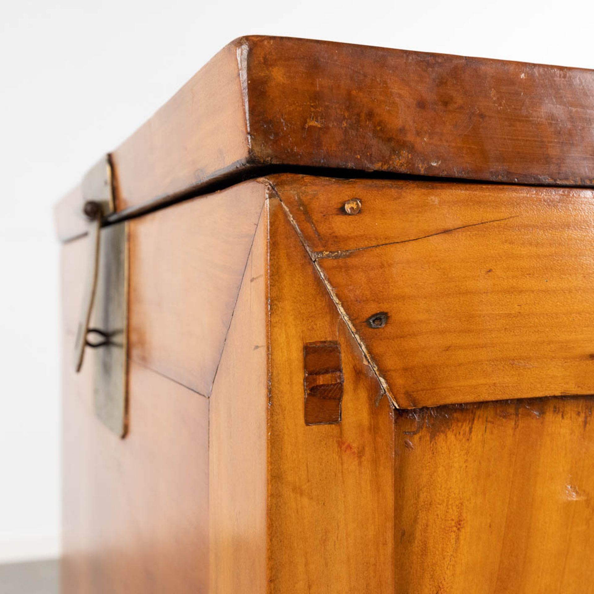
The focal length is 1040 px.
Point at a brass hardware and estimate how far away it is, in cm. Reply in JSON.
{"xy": [104, 302], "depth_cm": 61.2}
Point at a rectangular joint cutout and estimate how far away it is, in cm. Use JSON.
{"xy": [322, 382], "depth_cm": 36.4}
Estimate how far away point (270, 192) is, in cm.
35.5
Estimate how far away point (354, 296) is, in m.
0.365
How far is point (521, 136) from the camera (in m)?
0.385
